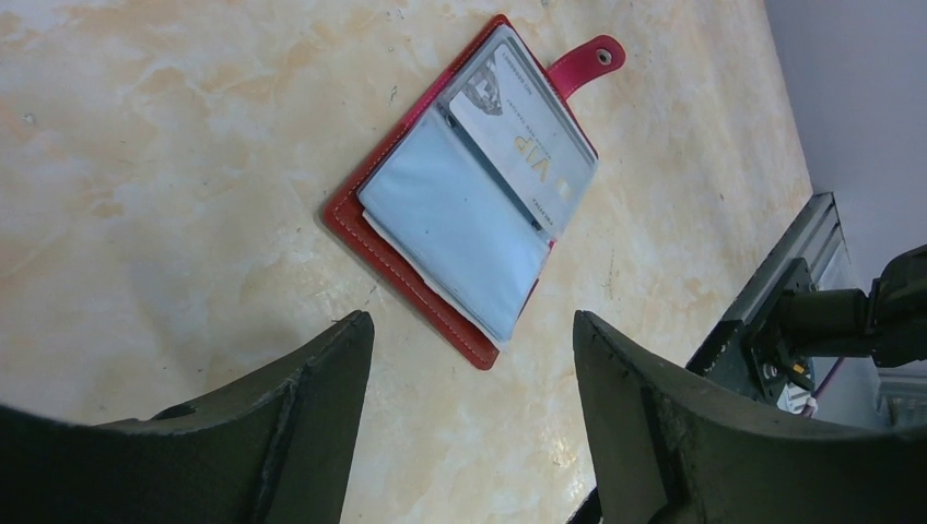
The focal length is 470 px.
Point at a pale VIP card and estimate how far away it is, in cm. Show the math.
Location: (506, 109)
Edge pixels: (475, 69), (579, 200)
Apparent size = √((579 − 475)² + (200 − 69)²) = 167 px
Actual size ≈ 8.9 cm
Distance from the camera = focal length × actual size / apparent size = 470 × 8.9 / 167 = 25.0 cm
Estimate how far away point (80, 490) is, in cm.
4.3
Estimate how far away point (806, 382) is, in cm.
44.8
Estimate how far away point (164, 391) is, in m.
0.141
